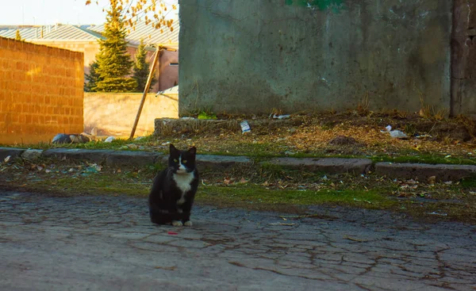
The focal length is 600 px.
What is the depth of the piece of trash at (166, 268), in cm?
319.3
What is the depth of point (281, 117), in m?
9.93
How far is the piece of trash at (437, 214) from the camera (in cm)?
539.1
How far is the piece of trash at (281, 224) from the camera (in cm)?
491.6
